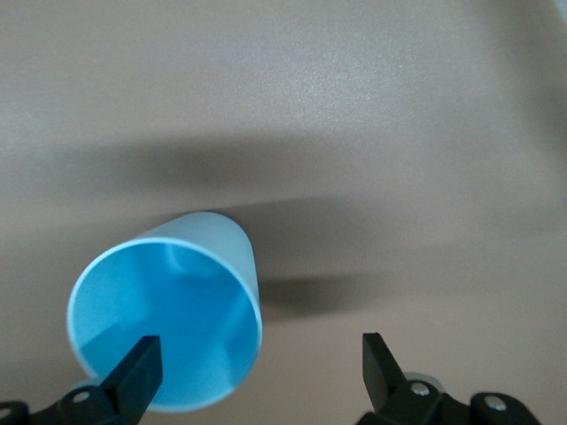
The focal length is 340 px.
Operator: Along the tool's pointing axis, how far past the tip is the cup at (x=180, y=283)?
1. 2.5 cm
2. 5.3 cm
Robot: 2
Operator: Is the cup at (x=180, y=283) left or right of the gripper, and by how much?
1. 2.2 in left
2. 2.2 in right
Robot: 1
